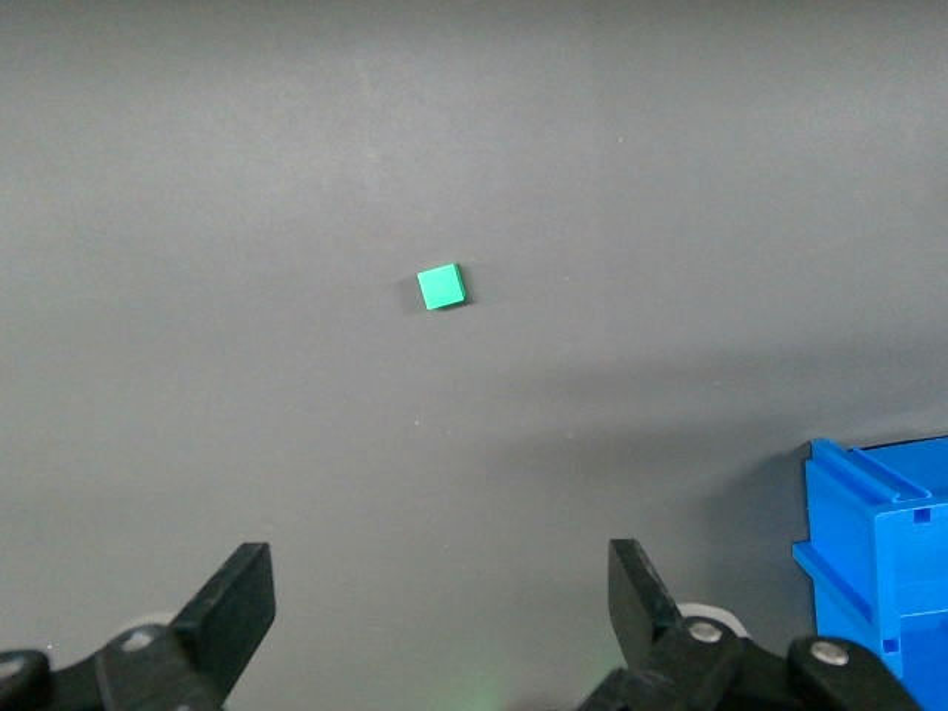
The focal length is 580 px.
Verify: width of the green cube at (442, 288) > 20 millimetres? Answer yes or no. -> yes
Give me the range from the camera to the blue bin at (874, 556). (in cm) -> Around 46.2 centimetres.
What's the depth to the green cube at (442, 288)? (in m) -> 0.535 metres or so.
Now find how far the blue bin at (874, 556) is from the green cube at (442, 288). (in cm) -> Roughly 42.8 centimetres in a straight line.
